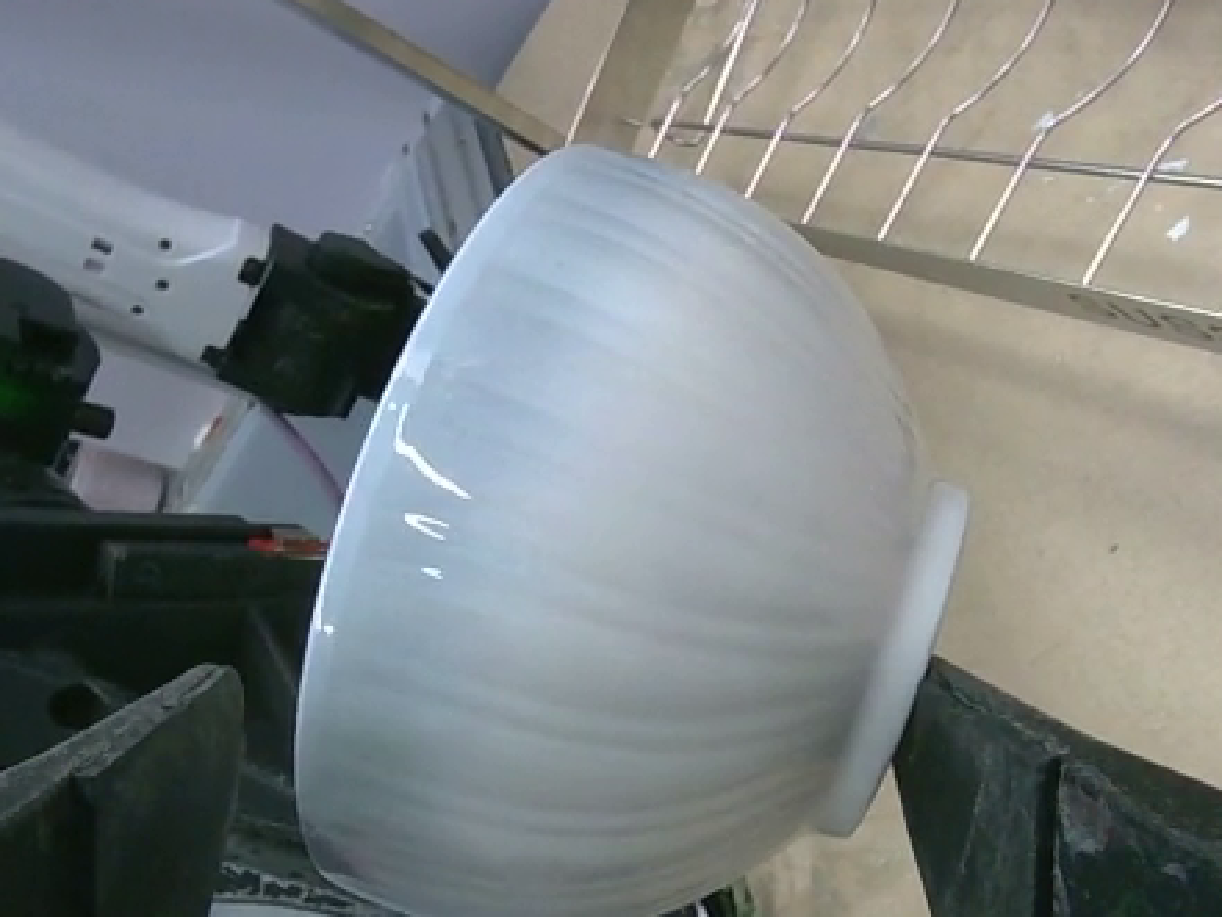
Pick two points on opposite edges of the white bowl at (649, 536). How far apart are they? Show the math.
True size ~ 7.1 cm
Opposite edges: (352, 478), (920, 667)
Size in pixels = sqrt((920 - 352)**2 + (667 - 478)**2) = 599 px
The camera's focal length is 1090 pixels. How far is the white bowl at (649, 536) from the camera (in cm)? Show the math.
Depth = focal length * true size / size in pixels = 1090 * 7.1 / 599 = 12.9 cm
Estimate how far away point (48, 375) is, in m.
0.290
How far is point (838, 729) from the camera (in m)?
0.134
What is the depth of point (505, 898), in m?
0.132
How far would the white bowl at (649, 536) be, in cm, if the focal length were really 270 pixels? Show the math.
Depth = focal length * true size / size in pixels = 270 * 7.1 / 599 = 3.2 cm
